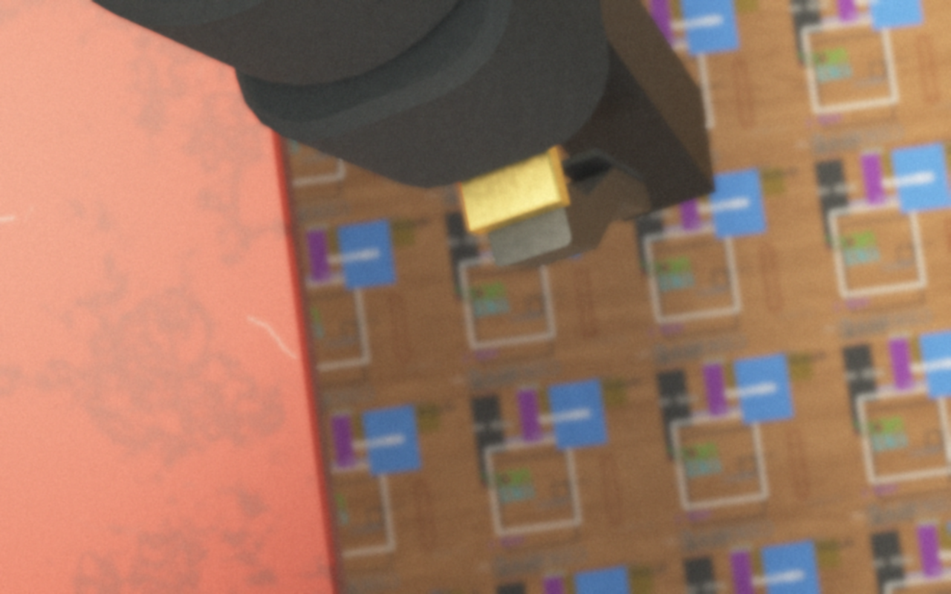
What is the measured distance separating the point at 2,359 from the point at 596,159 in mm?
219

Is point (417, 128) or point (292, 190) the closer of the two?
point (417, 128)

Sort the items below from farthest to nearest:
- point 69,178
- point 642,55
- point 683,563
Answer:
point 683,563
point 69,178
point 642,55

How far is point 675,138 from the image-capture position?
40.6 centimetres

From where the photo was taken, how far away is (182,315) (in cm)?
49.6

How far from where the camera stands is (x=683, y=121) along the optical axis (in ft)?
1.366

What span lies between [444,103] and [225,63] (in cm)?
3.8

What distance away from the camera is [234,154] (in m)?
0.498

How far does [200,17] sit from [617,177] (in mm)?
150

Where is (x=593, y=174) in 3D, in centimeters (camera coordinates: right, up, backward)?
(2.7, 2.8, -37.3)

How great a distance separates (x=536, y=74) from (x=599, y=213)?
67 millimetres

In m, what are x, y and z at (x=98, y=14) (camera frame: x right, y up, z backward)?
(-0.116, 0.087, -0.501)

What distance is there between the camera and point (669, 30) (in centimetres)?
133.1

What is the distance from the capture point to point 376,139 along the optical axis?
0.953 feet

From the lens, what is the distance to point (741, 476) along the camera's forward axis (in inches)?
51.65

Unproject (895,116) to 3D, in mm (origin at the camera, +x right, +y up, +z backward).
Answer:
(343, 147, -1327)

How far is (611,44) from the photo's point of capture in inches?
14.77

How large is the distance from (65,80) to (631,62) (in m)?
0.199

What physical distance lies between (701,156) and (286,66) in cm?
17.8

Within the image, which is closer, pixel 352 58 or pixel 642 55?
pixel 352 58

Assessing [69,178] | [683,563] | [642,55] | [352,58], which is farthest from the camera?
[683,563]

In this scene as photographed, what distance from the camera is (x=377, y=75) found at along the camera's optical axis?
0.916ft

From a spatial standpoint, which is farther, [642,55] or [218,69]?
[218,69]
